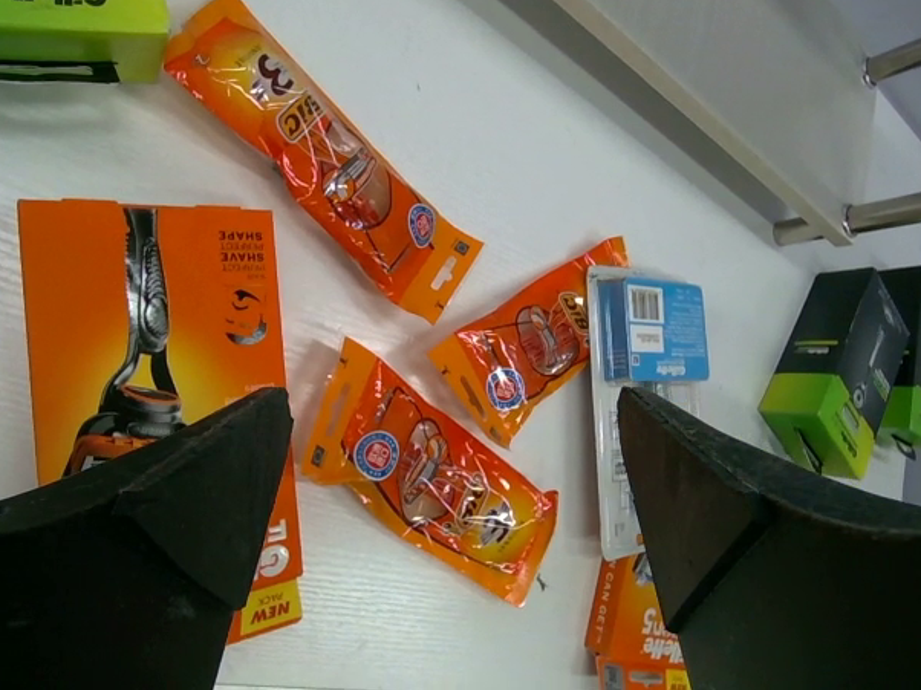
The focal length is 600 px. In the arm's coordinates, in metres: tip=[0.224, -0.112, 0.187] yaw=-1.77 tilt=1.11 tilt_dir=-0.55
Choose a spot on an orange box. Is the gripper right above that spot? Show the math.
Orange box: at (152, 303)
Where the gripper would land: (261, 400)
Offset right in the picture ≈ -0.054 m
Offset up in the picture ≈ 0.041 m
Picture right, in the arm's axes = (cos(yaw), sin(yaw)) = (cos(-1.77), sin(-1.77)) = (-0.198, -0.980)
Picture up, in the arm's axes = (-sin(yaw), cos(yaw)) = (0.980, -0.198)
Move = offset right × picture right + offset up × picture up = -0.054 × (-0.198, -0.980) + 0.041 × (0.980, -0.198) = (0.051, 0.045) m
New position = tip + move = (0.224, -0.112) + (0.051, 0.045) = (0.275, -0.067) m
Distance to move = √(0.051² + 0.045²) = 0.068 m
Lined up (within 0.02 m)? 0.068 ≥ 0.02, so no
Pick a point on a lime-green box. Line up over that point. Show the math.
Lime-green box: at (63, 19)
Where the gripper would land: (261, 400)
Offset right in the picture ≈ -0.090 m
Offset up in the picture ≈ 0.140 m
Picture right, in the arm's axes = (cos(yaw), sin(yaw)) = (cos(-1.77), sin(-1.77)) = (-0.198, -0.980)
Picture up, in the arm's axes = (-sin(yaw), cos(yaw)) = (0.980, -0.198)
Move = offset right × picture right + offset up × picture up = -0.090 × (-0.198, -0.980) + 0.140 × (0.980, -0.198) = (0.155, 0.060) m
New position = tip + move = (0.224, -0.112) + (0.155, 0.060) = (0.379, -0.052) m
Distance to move = √(0.155² + 0.060²) = 0.166 m
Already lined up (within 0.02 m)? 0.166 ≥ 0.02, so no
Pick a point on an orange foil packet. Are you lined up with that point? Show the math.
Orange foil packet: at (514, 355)
Where the gripper would land: (261, 400)
Offset right in the picture ≈ 0.145 m
Offset up in the picture ≈ 0.026 m
Picture right, in the arm's axes = (cos(yaw), sin(yaw)) = (cos(-1.77), sin(-1.77)) = (-0.198, -0.980)
Picture up, in the arm's axes = (-sin(yaw), cos(yaw)) = (0.980, -0.198)
Move = offset right × picture right + offset up × picture up = 0.145 × (-0.198, -0.980) + 0.026 × (0.980, -0.198) = (-0.003, -0.147) m
New position = tip + move = (0.224, -0.112) + (-0.003, -0.147) = (0.221, -0.259) m
Distance to move = √((-0.003)² + (-0.147)²) = 0.147 m
Lined up (within 0.02 m)? 0.147 ≥ 0.02, so no
